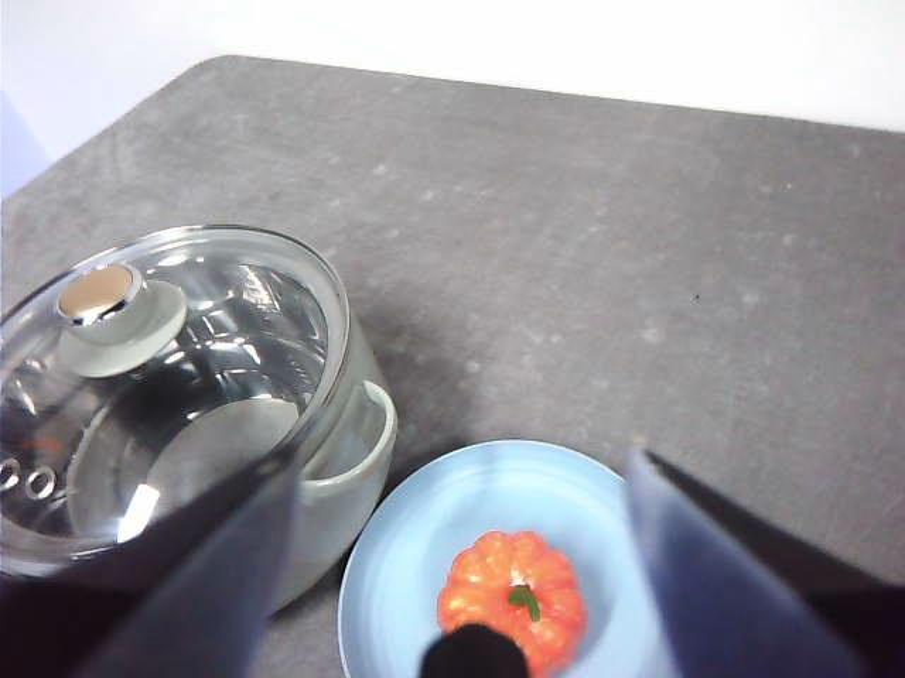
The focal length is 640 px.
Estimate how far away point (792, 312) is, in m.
0.499
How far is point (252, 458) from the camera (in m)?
0.471
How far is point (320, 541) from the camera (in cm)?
36.3
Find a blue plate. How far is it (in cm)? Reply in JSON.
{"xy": [506, 486], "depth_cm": 42.9}
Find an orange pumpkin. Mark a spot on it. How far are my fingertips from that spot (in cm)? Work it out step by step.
Where the fingertips would meet: at (463, 460), depth ≈ 13.4 cm
Orange pumpkin: at (514, 585), depth ≈ 33.4 cm
Forward = object depth - fingertip depth = 33.4 - 13.4 = 20.0 cm
Right of the fingertips ≈ 2.6 cm
Down from the fingertips ≈ 10.4 cm
Straight-line distance = sqrt(forward^2 + right^2 + down^2) = sqrt(20.0^2 + 2.6^2 + 10.4^2) = 22.7 cm
